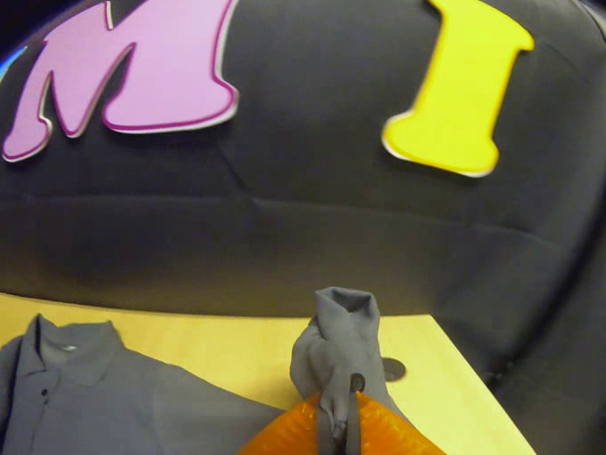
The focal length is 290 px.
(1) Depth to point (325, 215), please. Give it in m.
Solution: 0.274 m
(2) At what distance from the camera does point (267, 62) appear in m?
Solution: 0.194 m
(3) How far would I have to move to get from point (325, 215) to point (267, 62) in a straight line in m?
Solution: 0.170 m
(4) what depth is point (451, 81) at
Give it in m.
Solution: 0.204 m
